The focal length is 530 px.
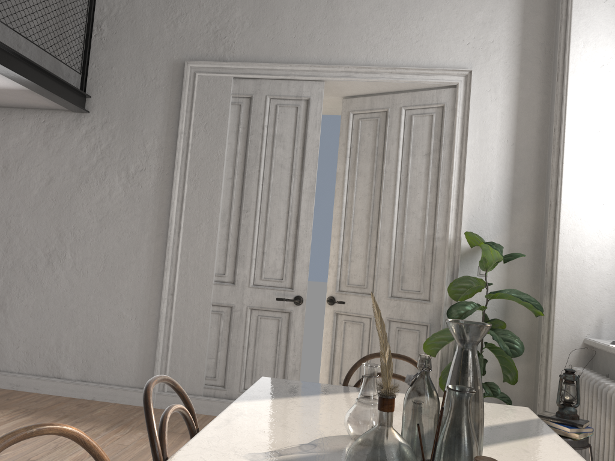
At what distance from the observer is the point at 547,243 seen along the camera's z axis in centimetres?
384

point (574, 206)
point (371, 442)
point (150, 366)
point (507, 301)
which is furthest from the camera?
point (150, 366)

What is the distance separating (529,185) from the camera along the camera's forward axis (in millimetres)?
4131

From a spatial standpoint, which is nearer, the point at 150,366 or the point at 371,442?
the point at 371,442

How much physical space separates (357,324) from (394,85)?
6.66 feet

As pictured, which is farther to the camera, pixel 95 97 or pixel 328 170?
pixel 328 170

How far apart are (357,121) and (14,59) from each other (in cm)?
270

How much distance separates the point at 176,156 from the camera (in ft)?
14.7

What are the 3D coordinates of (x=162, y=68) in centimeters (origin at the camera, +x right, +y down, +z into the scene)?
(-126, -144, 462)

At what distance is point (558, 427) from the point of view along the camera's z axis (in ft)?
8.90

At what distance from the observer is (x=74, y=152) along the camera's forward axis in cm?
468

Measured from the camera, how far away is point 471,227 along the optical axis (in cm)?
417

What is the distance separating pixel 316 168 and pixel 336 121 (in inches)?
1596

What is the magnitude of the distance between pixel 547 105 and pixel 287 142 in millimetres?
2072

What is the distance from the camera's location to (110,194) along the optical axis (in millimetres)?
4601

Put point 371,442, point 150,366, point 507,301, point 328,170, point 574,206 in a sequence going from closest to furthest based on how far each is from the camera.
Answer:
point 371,442
point 574,206
point 507,301
point 150,366
point 328,170

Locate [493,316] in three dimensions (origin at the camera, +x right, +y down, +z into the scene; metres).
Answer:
(1.44, 0.62, 4.10)

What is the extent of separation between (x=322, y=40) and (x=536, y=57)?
171 cm

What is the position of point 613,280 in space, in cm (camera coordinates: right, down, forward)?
(210, 31, 366)

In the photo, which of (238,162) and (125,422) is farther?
(238,162)

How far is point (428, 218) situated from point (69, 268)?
308 centimetres

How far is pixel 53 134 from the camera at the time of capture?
472cm

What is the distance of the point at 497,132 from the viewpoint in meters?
4.19
